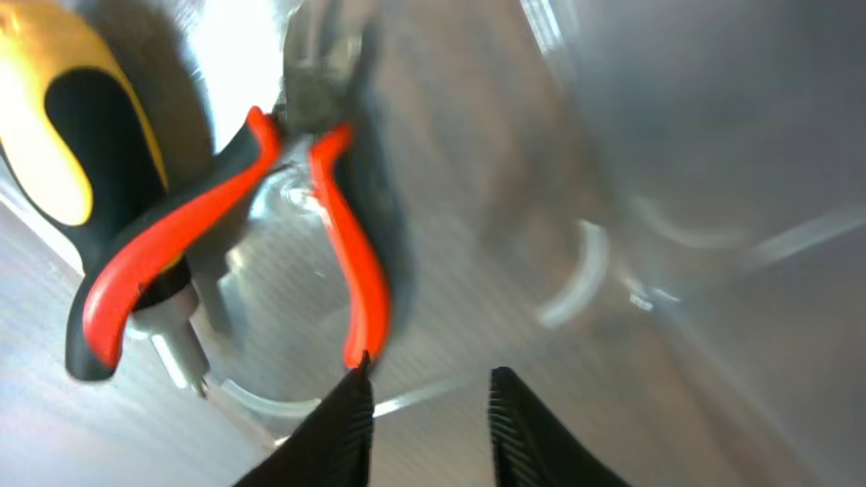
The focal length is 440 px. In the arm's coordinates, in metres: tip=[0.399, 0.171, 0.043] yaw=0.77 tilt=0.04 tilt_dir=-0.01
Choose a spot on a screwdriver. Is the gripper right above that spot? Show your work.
Screwdriver: pixel (79, 150)
Where the gripper would land: (425, 273)
Offset right in the picture ≈ -0.079 m
Offset up in the picture ≈ 0.048 m
Picture right, in the arm's axes = (cos(yaw), sin(yaw)) = (cos(0.77), sin(0.77)) = (0.718, 0.696)
Picture up, in the arm's axes = (-sin(yaw), cos(yaw)) = (-0.696, 0.718)
Move = offset right × picture right + offset up × picture up = -0.079 × (0.718, 0.696) + 0.048 × (-0.696, 0.718) = (-0.090, -0.021) m
Target = tip + move = (0.399, 0.171) + (-0.090, -0.021) = (0.309, 0.150) m
Distance to move = √((-0.090)² + (-0.021)²) = 0.092 m
Lined up (within 0.02 m)? 0.092 ≥ 0.02, so no
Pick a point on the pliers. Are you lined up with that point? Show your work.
Pliers: pixel (322, 69)
Where the gripper would land: (425, 273)
Offset right in the picture ≈ -0.028 m
Offset up in the picture ≈ 0.063 m
Picture right, in the arm's axes = (cos(yaw), sin(yaw)) = (cos(0.77), sin(0.77)) = (0.718, 0.696)
Picture up, in the arm's axes = (-sin(yaw), cos(yaw)) = (-0.696, 0.718)
Move = offset right × picture right + offset up × picture up = -0.028 × (0.718, 0.696) + 0.063 × (-0.696, 0.718) = (-0.064, 0.026) m
Target = tip + move = (0.399, 0.171) + (-0.064, 0.026) = (0.335, 0.197) m
Distance to move = √((-0.064)² + 0.026²) = 0.069 m
Lined up (within 0.02 m)? 0.069 ≥ 0.02, so no
